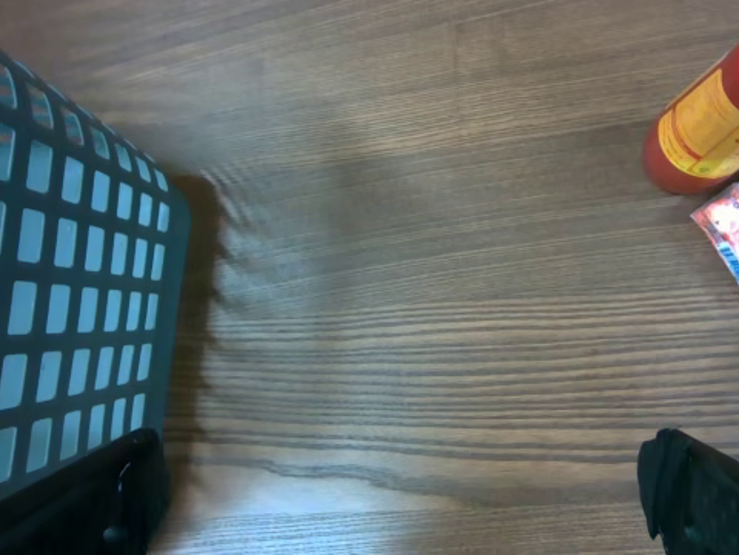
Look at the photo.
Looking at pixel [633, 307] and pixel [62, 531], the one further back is pixel [633, 307].
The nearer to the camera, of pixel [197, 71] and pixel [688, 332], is pixel [688, 332].
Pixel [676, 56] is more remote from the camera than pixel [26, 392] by 0.079 metres.
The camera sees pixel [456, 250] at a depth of 0.378 metres.
